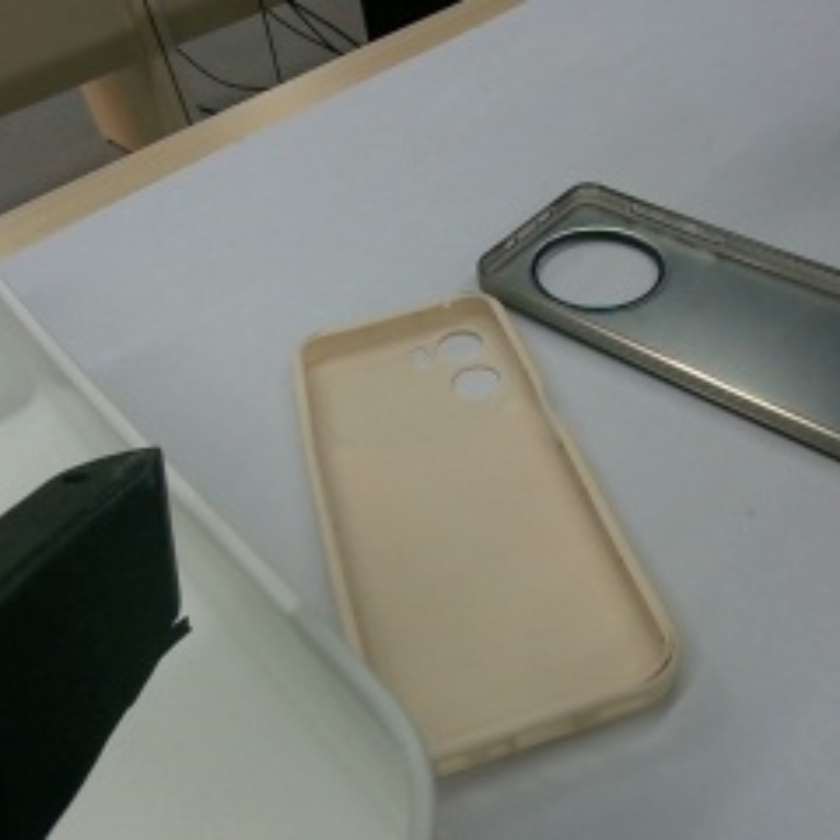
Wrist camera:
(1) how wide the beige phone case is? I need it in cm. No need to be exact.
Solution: About 9 cm.
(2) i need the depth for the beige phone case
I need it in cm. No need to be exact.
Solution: About 21 cm.
